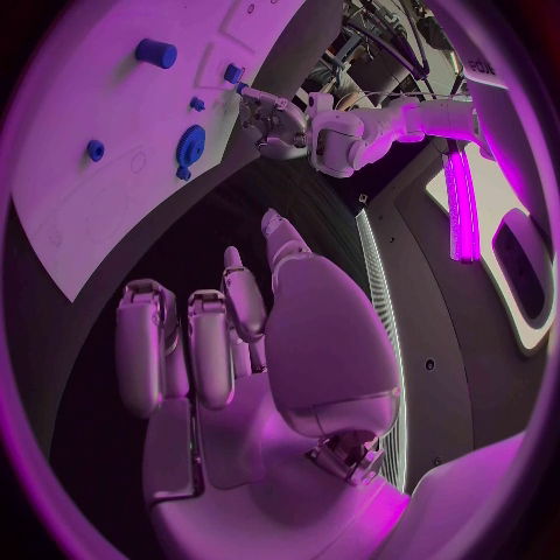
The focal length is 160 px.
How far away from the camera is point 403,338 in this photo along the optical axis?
3.652 ft

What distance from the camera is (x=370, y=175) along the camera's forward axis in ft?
7.305

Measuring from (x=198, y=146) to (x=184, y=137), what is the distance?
0.100 feet

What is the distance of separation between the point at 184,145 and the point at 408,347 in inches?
65.93

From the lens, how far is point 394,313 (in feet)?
4.251

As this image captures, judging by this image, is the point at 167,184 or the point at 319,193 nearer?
the point at 167,184

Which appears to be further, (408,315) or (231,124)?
(408,315)

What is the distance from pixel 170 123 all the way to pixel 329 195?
8.071 ft

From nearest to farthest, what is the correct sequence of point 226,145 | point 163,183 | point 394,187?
point 163,183 < point 226,145 < point 394,187

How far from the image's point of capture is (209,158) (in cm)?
29.9

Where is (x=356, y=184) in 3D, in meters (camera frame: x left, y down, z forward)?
(-1.444, -1.365, 2.409)

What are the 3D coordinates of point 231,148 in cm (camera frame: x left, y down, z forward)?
(12.9, -30.7, 38.8)

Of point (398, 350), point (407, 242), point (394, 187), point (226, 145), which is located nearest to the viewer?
point (226, 145)

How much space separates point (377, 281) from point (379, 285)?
6.2 cm

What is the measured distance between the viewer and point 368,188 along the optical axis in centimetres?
236.7

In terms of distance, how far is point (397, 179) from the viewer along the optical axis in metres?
1.996

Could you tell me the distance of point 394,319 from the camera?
4.174 feet

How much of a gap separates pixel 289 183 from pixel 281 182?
0.503 feet

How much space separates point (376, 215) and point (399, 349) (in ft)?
5.923

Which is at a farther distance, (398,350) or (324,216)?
(324,216)

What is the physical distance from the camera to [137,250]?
0.768 feet

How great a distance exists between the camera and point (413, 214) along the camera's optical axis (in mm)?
1490

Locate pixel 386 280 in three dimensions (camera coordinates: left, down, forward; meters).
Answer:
(-1.281, 0.006, 1.553)
